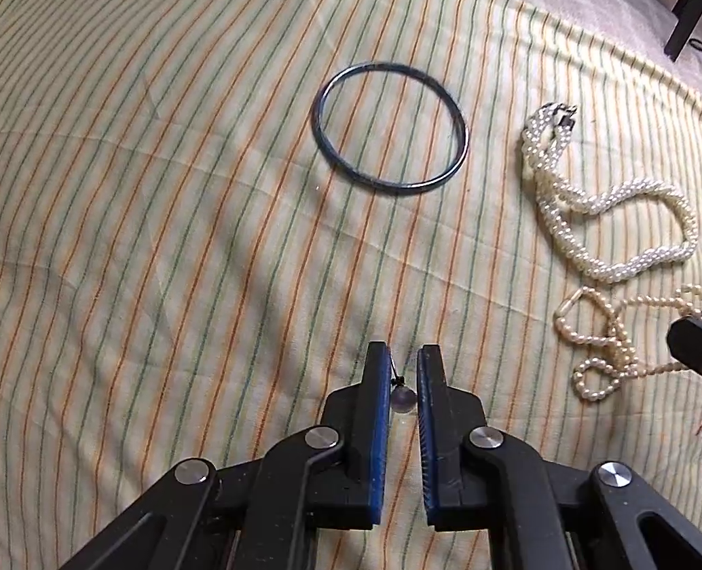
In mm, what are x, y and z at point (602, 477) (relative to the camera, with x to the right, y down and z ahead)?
(46, 38, 63)

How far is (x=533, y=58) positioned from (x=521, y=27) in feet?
0.088

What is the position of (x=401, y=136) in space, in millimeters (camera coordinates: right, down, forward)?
(21, -63, 171)

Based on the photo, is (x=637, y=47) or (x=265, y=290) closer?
(x=265, y=290)

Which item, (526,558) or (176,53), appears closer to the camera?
(526,558)

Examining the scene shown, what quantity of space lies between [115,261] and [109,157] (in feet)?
0.149

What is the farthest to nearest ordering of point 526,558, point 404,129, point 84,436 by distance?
1. point 404,129
2. point 84,436
3. point 526,558

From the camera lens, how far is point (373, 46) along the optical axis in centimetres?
18.0

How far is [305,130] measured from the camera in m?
0.163

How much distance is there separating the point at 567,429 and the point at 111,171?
0.708ft

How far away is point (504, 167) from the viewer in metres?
0.177

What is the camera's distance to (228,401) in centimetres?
13.7

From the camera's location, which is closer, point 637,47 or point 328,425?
point 328,425

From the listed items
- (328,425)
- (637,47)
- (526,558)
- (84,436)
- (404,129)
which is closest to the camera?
(526,558)

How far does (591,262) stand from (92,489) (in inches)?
8.97

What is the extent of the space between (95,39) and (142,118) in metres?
0.067

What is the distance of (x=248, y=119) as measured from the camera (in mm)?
160

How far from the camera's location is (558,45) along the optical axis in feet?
0.675

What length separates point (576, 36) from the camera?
209 millimetres

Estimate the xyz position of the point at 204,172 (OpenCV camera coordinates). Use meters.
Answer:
(-0.058, -0.043, 0.152)

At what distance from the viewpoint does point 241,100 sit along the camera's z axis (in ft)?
0.529

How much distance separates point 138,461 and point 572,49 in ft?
1.028

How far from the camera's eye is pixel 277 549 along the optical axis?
2.15 inches
